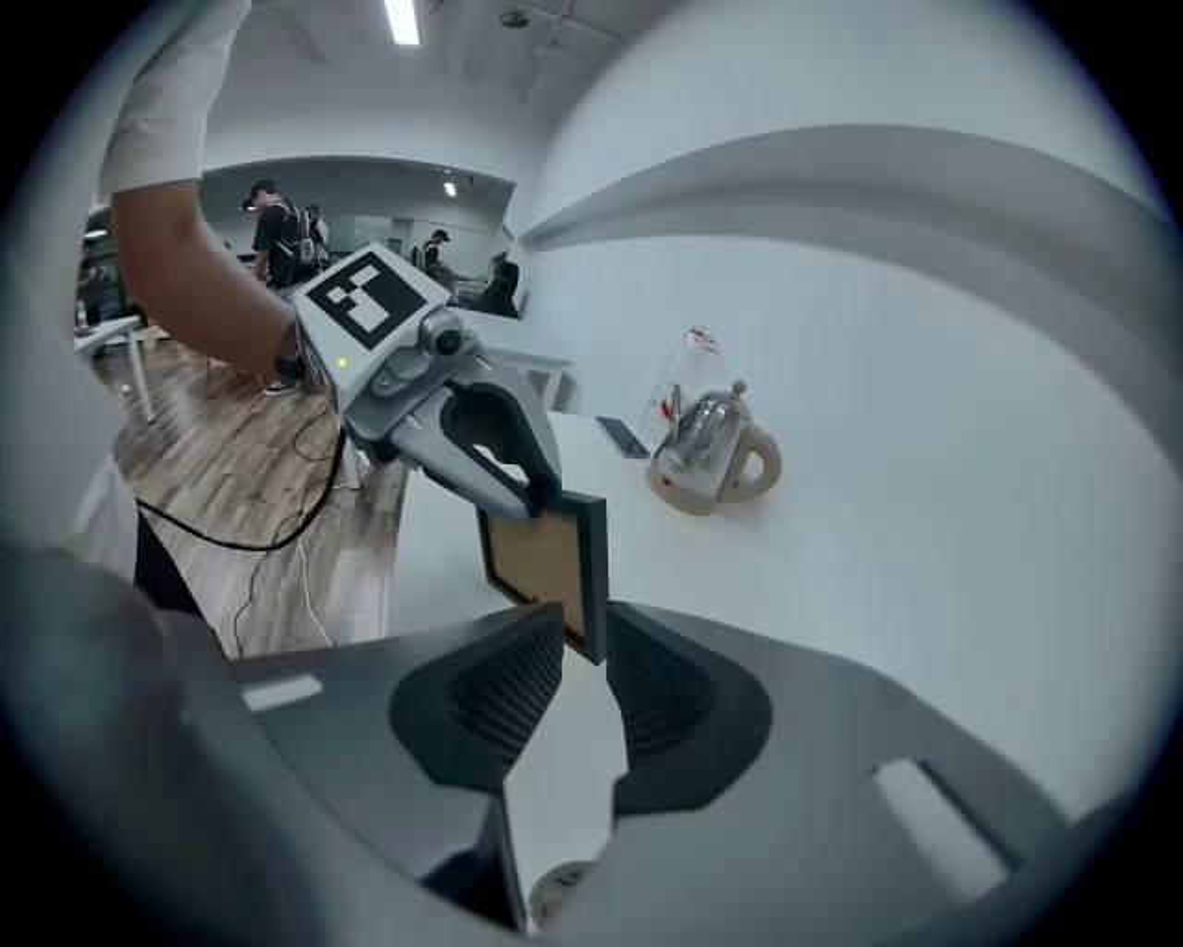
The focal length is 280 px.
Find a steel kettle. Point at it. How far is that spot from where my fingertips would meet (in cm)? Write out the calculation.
Where the fingertips would meet: at (573, 599), depth ≈ 10.7 cm
Steel kettle: at (695, 468), depth ≈ 46.9 cm
Forward = object depth − fingertip depth = 46.9 − 10.7 = 36.2 cm
Right of the fingertips ≈ 19.1 cm
Down from the fingertips ≈ -5.2 cm
Distance = √(forward² + right² + down²) = √(36.2² + 19.1² + (-5.2)²) = 41.3 cm
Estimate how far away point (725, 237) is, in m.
0.562
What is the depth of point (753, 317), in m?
0.523
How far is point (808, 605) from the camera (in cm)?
37.2
